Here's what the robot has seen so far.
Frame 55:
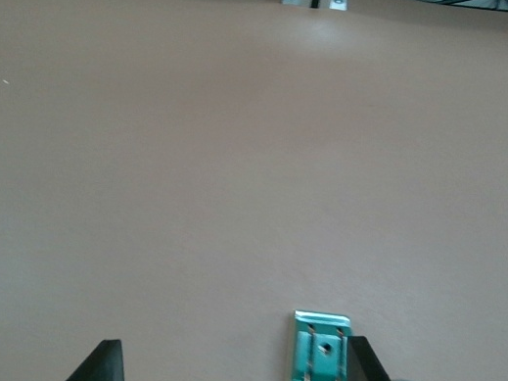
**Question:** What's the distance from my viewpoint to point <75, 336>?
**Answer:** 0.307 m

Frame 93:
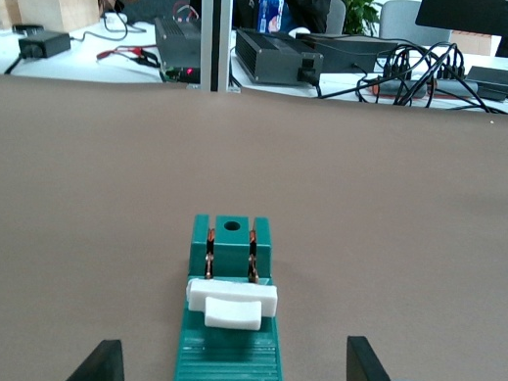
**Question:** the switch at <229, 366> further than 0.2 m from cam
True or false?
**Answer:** False

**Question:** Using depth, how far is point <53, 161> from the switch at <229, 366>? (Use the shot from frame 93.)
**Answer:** 0.278 m

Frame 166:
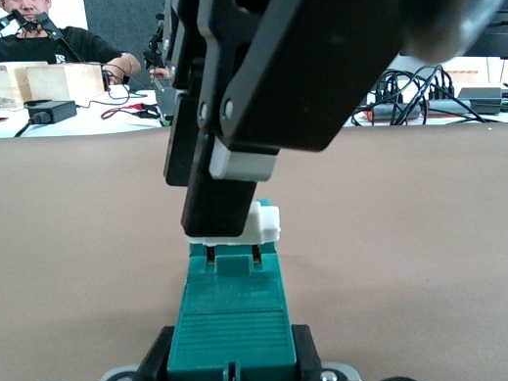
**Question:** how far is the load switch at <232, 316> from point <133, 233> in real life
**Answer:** 0.156 m

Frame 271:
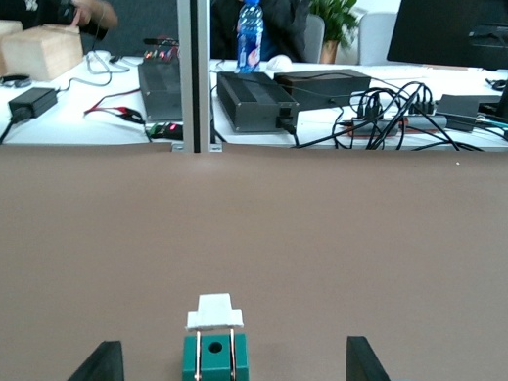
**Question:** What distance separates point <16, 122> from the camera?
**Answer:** 0.654 m

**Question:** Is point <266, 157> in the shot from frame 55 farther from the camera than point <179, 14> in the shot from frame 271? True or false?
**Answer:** False

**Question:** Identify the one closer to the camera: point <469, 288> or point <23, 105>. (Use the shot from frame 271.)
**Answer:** Point <469, 288>

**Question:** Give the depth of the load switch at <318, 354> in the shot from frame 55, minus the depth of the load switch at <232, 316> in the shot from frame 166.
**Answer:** 0.126 m

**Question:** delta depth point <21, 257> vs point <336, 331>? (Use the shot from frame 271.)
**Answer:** 0.060 m

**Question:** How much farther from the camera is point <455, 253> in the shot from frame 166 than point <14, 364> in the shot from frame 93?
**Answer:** 0.064 m

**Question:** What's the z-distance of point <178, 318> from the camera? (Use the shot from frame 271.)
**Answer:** 0.312 m

